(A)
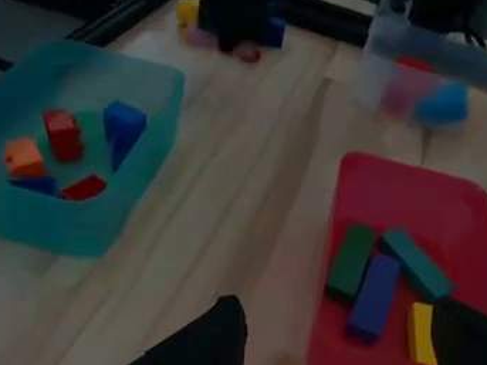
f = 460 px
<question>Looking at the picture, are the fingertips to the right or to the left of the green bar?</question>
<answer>left</answer>
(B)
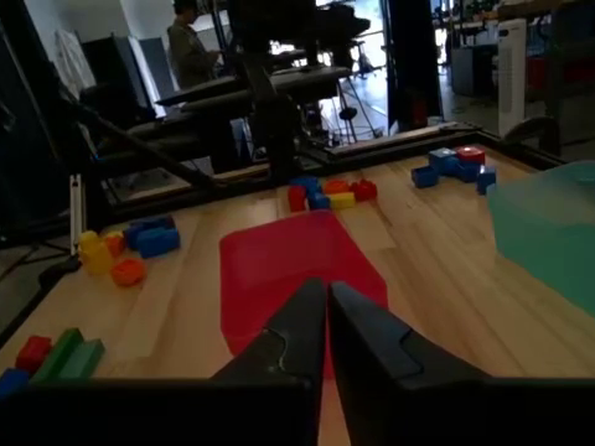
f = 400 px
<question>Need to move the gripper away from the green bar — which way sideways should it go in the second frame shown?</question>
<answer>right</answer>
